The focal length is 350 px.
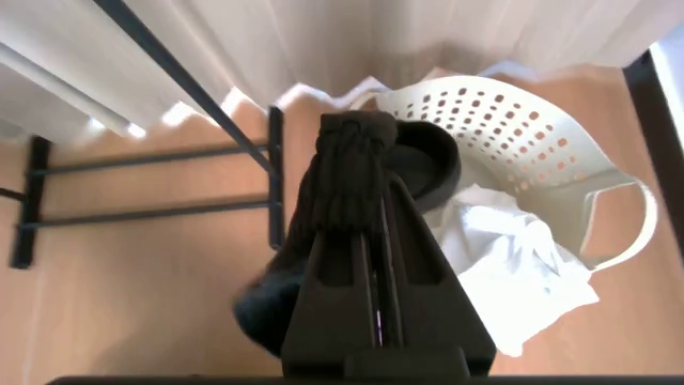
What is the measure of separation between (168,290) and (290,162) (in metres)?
0.48

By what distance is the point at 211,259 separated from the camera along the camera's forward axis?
938 millimetres

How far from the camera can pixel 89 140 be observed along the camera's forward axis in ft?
3.57

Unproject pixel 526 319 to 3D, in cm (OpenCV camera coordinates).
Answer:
(27.9, 19.0, 51.9)

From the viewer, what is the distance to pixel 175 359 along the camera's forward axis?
2.883 ft

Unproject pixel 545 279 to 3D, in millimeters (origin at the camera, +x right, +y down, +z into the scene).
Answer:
(298, 126, 503)

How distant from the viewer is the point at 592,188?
0.58 m

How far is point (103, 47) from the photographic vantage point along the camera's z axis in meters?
0.77

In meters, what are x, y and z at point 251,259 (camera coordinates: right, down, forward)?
(-0.239, 0.177, 0.925)

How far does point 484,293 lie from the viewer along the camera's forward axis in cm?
51.9

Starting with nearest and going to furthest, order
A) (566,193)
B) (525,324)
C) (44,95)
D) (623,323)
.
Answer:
(525,324) < (566,193) < (623,323) < (44,95)

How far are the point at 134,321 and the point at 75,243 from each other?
306mm

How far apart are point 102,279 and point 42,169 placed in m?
0.42

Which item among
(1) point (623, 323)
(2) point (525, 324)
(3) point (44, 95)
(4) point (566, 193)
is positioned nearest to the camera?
(2) point (525, 324)

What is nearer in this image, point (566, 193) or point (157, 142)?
point (566, 193)

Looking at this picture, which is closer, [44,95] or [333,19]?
[333,19]

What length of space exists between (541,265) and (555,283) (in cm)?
3.0

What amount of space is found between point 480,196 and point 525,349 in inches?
14.90

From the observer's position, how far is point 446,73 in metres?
0.96

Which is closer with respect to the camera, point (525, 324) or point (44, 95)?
point (525, 324)

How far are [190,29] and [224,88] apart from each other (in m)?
0.22

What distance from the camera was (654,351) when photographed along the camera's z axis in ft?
2.55

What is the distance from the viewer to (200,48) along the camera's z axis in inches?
32.89
